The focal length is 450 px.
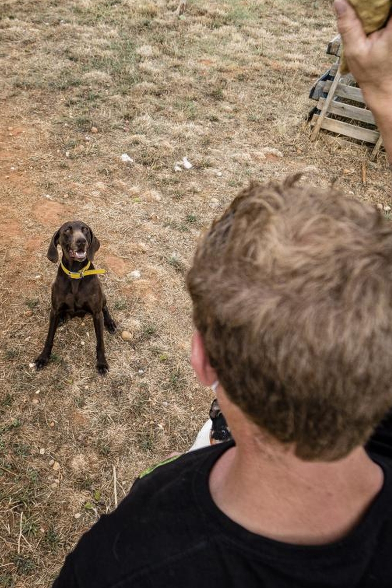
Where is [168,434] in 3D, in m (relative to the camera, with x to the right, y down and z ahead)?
(-0.21, 1.06, 3.47)

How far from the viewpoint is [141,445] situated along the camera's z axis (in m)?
3.38

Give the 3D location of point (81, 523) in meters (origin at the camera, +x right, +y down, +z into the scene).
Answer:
(-0.74, 1.47, 2.98)

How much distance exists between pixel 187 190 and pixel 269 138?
202cm

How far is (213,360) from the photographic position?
93 cm

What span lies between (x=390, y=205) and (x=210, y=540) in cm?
594

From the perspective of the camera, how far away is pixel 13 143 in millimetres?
5908

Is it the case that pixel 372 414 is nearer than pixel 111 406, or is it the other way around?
pixel 372 414

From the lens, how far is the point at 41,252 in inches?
181

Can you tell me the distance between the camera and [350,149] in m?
6.77

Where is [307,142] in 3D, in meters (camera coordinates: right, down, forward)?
(1.73, -2.36, 6.81)

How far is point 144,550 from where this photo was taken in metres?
0.93

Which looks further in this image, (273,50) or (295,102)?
(273,50)

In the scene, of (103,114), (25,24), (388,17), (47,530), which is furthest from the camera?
(25,24)

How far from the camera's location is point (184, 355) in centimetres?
398

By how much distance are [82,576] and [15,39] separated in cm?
942

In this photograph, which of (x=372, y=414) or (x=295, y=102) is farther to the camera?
(x=295, y=102)

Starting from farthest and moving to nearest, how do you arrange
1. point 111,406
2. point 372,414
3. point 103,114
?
1. point 103,114
2. point 111,406
3. point 372,414

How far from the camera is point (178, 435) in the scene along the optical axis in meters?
3.47

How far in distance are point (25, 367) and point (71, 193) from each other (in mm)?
2417

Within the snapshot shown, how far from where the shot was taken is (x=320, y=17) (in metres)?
11.2

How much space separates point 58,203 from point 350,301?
191 inches

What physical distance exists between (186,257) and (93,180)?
1709 millimetres
